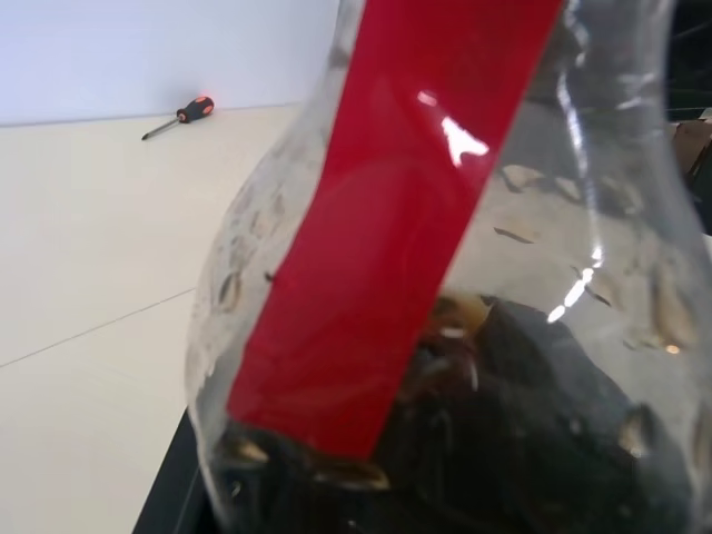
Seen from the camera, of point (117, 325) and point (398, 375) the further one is point (117, 325).
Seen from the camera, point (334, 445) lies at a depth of 2.7 inches.
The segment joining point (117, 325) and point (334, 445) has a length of 10.4 inches.
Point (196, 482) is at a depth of 2.6 inches.
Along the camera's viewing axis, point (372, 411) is 3.1 inches out.
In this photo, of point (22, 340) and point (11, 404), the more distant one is point (22, 340).
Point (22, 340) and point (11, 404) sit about 2.0 inches from each other.
